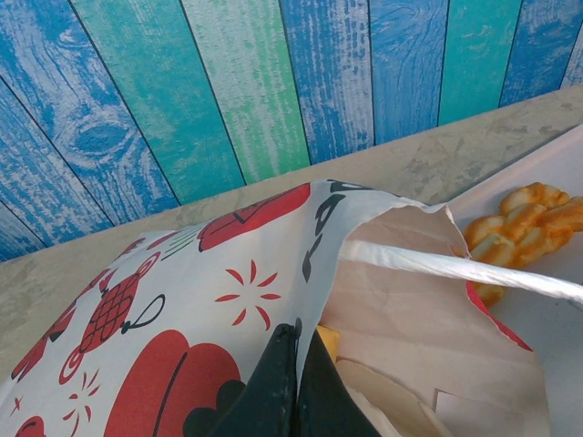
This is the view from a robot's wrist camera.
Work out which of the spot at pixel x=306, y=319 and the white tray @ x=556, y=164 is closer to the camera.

The spot at pixel x=306, y=319

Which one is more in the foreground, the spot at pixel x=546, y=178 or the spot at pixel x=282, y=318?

The spot at pixel x=282, y=318

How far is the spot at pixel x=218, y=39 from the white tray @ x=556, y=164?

39.4 centimetres

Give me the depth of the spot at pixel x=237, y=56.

38.5 centimetres

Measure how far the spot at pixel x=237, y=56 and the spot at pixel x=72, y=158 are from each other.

22.7 centimetres

